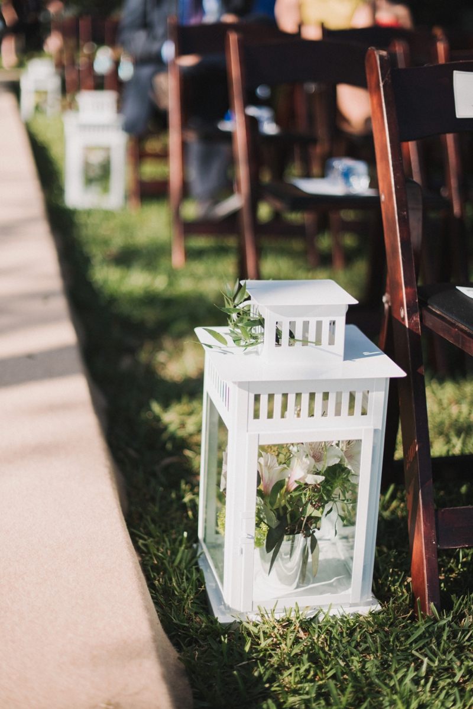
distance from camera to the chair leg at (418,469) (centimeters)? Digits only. 143.9
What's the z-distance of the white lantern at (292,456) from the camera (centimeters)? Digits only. 140.8
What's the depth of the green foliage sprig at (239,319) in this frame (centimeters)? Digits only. 142.9
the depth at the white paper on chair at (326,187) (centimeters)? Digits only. 242.8
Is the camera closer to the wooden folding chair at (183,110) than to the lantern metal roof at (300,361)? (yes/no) no
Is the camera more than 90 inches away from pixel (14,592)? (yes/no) no
